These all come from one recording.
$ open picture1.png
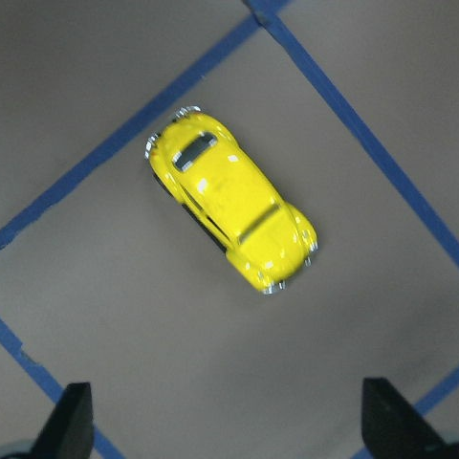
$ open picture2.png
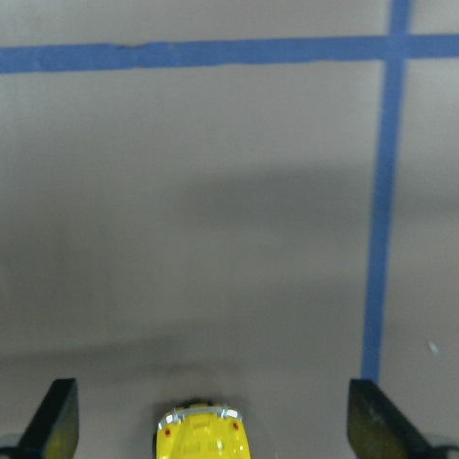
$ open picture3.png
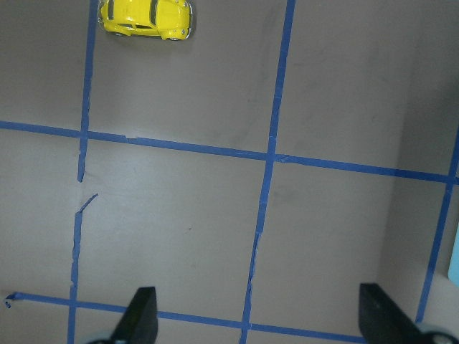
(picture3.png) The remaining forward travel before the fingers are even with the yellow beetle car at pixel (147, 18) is 0.247 m.
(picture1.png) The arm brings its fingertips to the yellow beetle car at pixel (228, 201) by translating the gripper 0.007 m to the right, 0.067 m up and 0.077 m forward.
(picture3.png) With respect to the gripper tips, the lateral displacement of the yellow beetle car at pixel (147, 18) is 0.110 m to the left.
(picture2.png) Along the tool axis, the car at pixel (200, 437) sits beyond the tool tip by 0.037 m.
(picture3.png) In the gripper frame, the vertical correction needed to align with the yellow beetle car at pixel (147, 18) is 0.216 m up.
